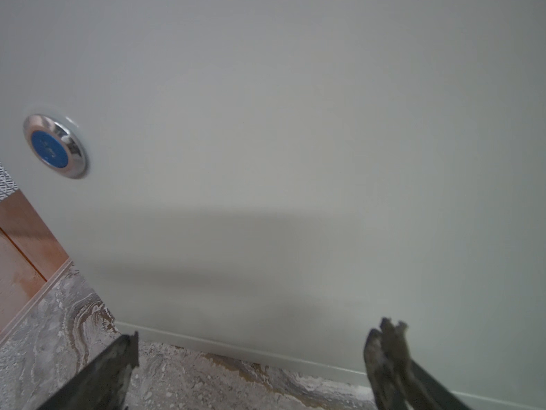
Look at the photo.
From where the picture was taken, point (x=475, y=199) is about 3 inches away.
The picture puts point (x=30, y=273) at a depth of 10 inches.
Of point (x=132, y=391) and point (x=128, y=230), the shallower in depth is point (x=128, y=230).
